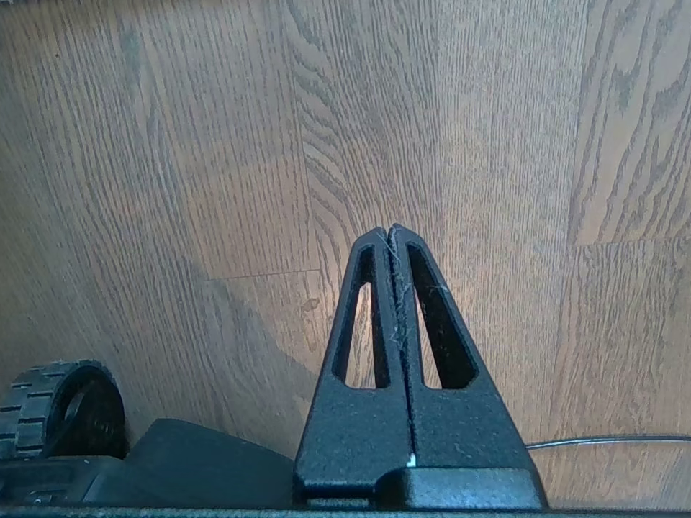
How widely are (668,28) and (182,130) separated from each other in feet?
1.41

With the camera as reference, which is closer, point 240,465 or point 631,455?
point 240,465

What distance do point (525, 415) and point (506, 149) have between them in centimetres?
31.6

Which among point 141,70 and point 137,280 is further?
point 137,280

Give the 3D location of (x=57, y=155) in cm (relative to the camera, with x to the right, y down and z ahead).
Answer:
(-27.1, -9.8, 43.7)

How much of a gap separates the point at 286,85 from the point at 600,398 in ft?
1.59

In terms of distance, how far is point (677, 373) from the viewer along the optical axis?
1.698 ft

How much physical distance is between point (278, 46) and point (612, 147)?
31.3 cm

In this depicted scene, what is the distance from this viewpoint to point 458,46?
0.39 meters

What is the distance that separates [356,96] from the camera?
1.341 feet

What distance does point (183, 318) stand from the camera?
505 mm

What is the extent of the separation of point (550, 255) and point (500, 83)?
17.6 cm

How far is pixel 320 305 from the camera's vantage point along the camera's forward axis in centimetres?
49.4

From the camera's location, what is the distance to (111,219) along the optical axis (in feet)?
1.51

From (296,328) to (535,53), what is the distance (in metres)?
0.35

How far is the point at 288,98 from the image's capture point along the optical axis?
0.41 m

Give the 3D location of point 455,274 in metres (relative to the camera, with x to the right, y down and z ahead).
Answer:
(0.112, 0.016, 0.472)

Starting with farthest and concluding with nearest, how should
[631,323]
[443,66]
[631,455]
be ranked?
[631,455], [631,323], [443,66]

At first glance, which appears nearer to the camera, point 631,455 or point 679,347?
point 679,347

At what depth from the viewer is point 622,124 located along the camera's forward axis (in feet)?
1.35

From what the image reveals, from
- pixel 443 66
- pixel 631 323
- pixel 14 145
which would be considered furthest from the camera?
pixel 631 323

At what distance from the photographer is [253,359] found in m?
0.52

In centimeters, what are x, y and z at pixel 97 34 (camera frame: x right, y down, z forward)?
(-21.1, -19.1, 39.4)
